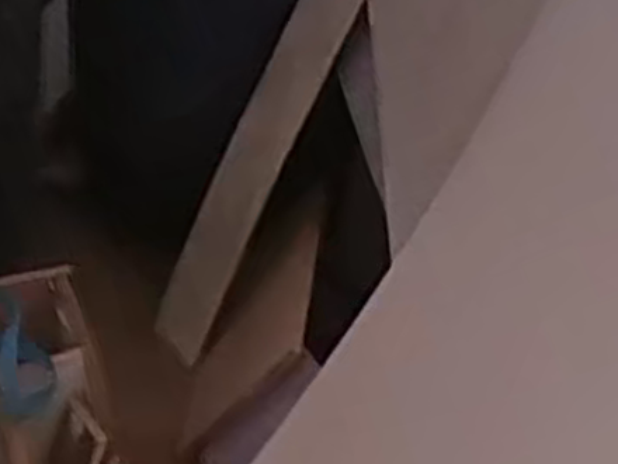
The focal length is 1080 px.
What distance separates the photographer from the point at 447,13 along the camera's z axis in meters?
1.714

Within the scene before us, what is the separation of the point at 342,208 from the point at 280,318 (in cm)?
20.9

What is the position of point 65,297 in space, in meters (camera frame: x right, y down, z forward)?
(-0.313, 0.083, 1.365)

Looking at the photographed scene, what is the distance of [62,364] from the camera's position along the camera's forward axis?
1315 millimetres

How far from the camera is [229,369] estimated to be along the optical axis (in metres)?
1.789

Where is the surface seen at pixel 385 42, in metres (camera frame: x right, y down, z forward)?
(0.111, -0.279, 1.650)

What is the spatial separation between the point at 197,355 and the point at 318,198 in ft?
1.063

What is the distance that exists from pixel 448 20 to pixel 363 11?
20.8 centimetres

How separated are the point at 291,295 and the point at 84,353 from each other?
0.508 meters

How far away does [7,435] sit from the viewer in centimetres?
131.2

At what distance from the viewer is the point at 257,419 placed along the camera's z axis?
1.447 metres

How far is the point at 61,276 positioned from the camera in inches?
53.86

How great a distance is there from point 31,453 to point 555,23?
0.805 metres

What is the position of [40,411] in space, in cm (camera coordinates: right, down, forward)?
(-32.6, 21.7, 128.0)

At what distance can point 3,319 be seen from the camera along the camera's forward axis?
1.278 m

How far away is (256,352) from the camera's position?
5.905ft

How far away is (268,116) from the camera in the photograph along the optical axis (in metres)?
1.853

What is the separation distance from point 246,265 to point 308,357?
343 millimetres
